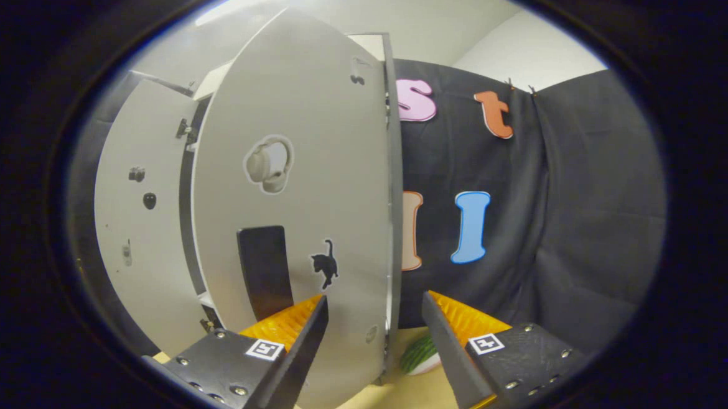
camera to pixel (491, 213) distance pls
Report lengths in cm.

70.7 centimeters.

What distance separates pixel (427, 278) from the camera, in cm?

72.4 centimeters.

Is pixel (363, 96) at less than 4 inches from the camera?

Nope.

